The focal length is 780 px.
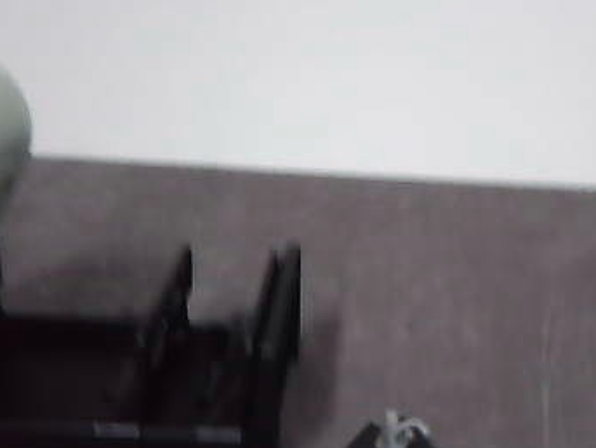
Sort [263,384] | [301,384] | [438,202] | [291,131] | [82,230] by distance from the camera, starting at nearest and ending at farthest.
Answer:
[263,384], [301,384], [82,230], [438,202], [291,131]

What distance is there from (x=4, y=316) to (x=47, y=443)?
0.119 meters

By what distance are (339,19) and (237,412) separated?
0.441m

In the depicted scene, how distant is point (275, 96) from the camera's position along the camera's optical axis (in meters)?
0.766

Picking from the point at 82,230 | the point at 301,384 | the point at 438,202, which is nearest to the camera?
the point at 301,384

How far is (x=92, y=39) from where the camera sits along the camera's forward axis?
763 mm

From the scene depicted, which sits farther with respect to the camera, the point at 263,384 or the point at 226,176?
the point at 226,176

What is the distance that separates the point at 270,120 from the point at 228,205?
11.3 centimetres

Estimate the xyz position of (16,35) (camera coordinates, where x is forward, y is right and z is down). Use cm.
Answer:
(76.9, -25.2, -16.9)

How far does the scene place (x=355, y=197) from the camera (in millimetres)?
734

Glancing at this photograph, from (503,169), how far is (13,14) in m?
0.474

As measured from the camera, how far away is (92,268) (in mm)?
600

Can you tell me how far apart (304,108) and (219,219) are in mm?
156

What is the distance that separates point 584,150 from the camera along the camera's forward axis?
755 mm

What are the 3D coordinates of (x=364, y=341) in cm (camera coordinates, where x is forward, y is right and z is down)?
(51.2, 4.3, 7.7)

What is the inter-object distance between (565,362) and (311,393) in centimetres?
16.7

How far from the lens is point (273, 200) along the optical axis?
28.34 inches

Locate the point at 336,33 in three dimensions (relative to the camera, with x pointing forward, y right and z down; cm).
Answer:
(73.8, 3.6, -17.4)

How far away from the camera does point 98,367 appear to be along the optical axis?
0.473m

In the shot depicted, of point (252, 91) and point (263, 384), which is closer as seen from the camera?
point (263, 384)

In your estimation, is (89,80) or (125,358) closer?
(125,358)

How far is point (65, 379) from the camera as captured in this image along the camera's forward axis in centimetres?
46.1

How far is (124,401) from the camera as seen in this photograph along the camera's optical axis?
0.410 meters
